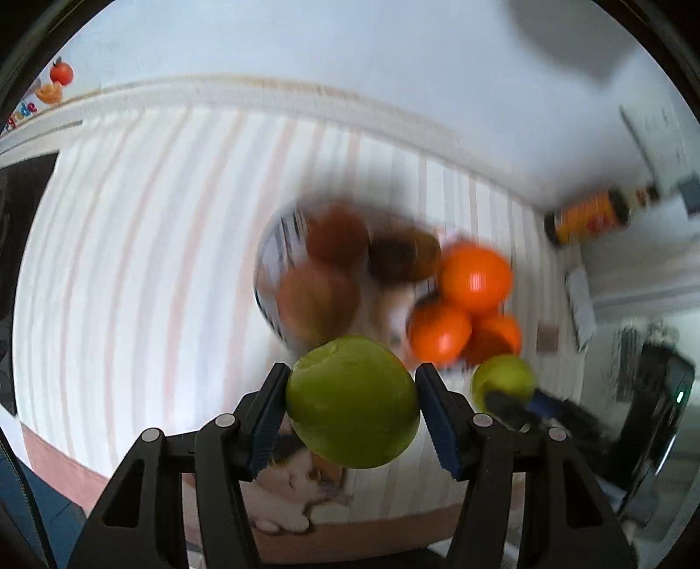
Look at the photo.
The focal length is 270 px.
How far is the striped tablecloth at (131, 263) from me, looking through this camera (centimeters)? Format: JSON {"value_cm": 20.1}
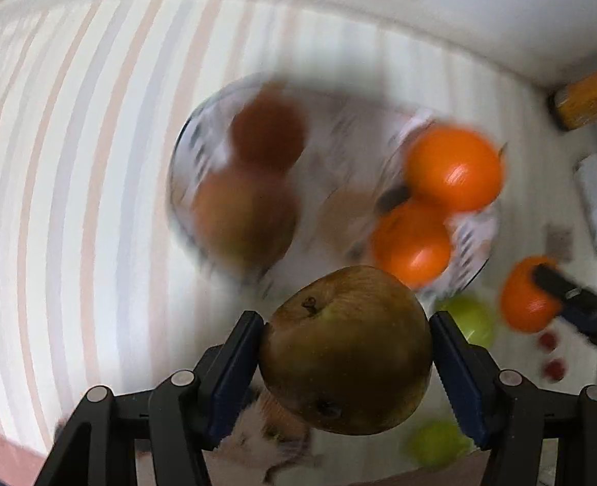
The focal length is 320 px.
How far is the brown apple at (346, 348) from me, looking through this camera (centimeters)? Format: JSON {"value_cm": 8.6}
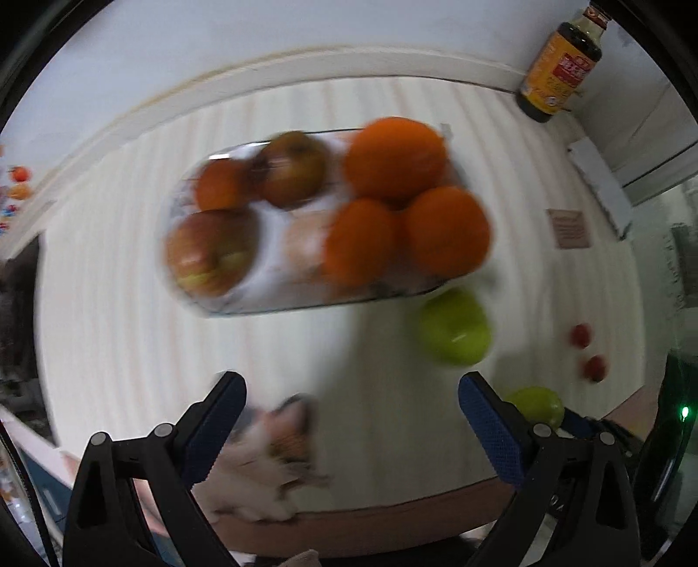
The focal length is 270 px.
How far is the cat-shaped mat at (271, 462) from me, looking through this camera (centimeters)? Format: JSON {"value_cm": 20.3}
